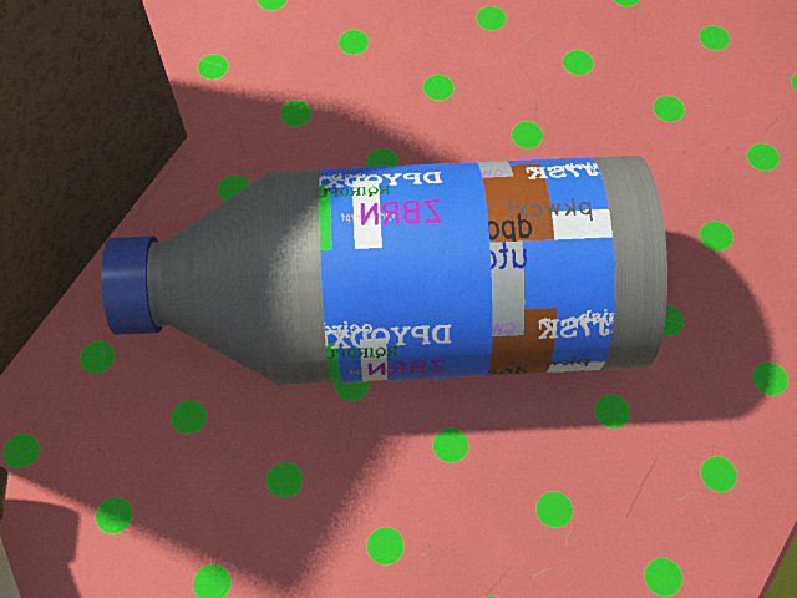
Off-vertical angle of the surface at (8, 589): 10°
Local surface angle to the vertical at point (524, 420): 90°
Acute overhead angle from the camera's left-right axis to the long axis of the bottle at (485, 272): 3°
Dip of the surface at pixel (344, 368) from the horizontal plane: 82°
